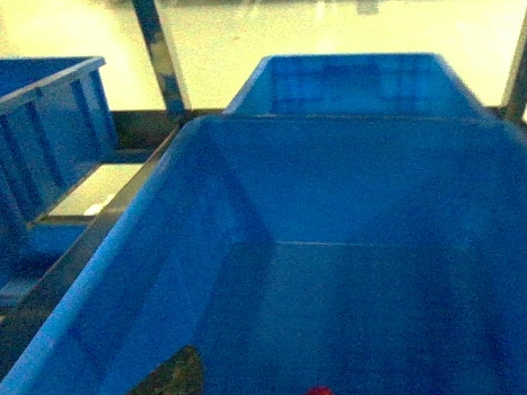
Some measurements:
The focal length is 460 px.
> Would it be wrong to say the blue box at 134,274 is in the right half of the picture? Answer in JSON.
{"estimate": "yes"}
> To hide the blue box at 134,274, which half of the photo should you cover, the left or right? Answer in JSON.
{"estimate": "left"}
